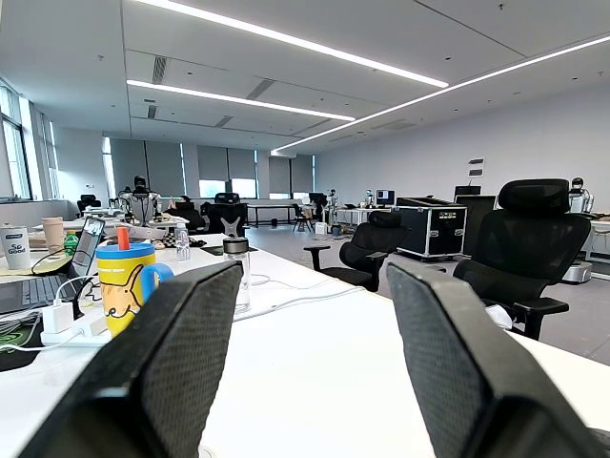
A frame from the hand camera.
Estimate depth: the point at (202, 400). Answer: 2.8in
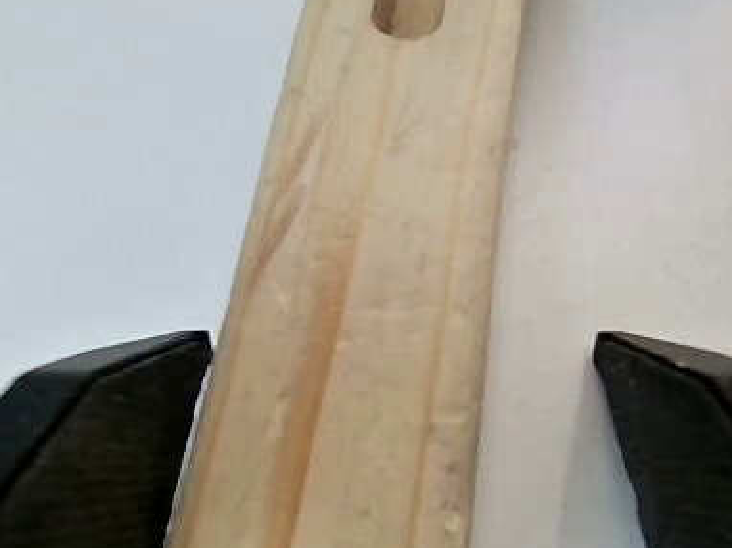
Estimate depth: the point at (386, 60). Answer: 3.8in
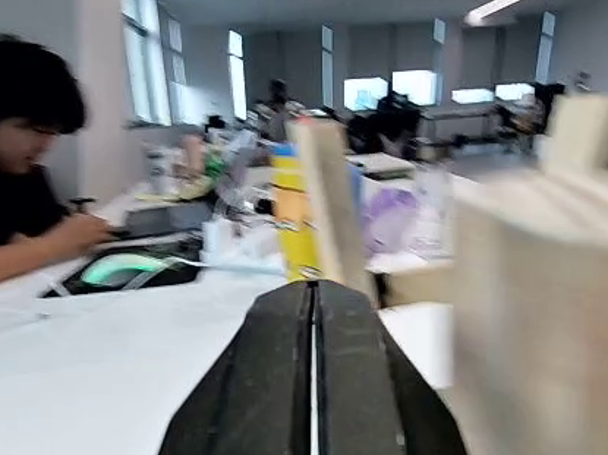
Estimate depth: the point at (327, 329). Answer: 2.8in
